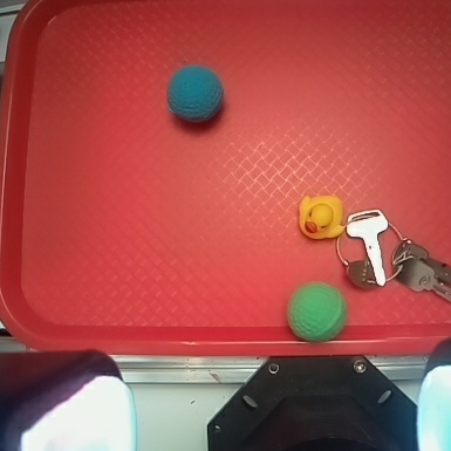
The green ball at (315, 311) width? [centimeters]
4.0 centimeters

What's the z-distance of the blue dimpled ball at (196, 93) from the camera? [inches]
10.8 inches

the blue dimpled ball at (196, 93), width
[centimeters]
4.0 centimeters

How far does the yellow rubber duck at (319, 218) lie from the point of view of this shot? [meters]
0.268 meters

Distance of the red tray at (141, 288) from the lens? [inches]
11.6 inches

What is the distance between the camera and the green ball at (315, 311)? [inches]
10.2 inches

